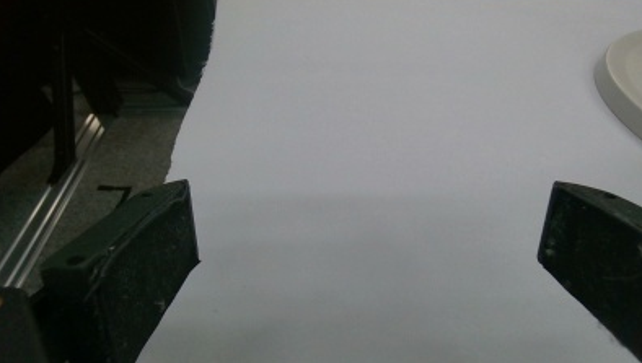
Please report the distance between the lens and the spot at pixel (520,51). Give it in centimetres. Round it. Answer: Approximately 29 centimetres
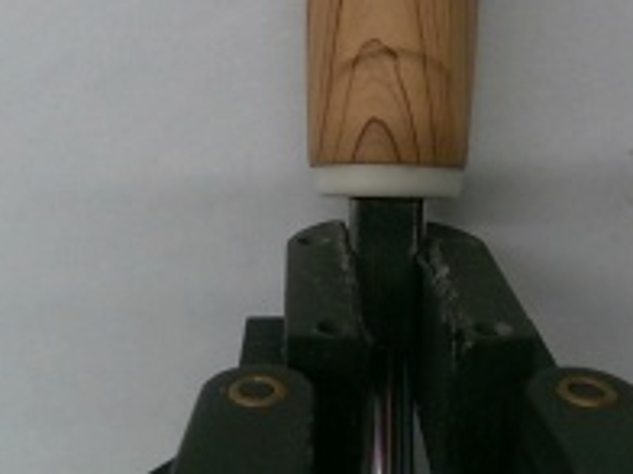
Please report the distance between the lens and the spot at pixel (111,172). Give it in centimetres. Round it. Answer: Approximately 12 centimetres
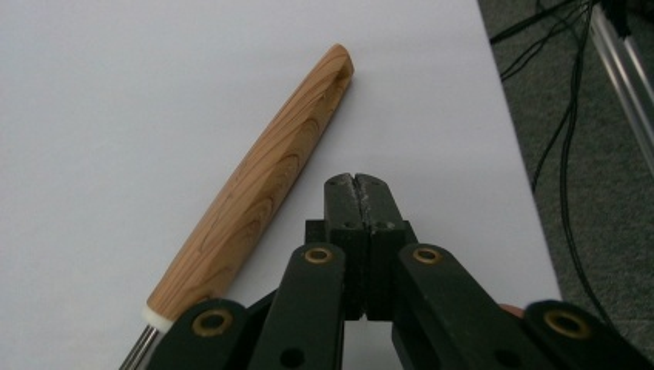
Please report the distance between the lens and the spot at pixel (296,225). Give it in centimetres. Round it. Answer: Approximately 15 centimetres
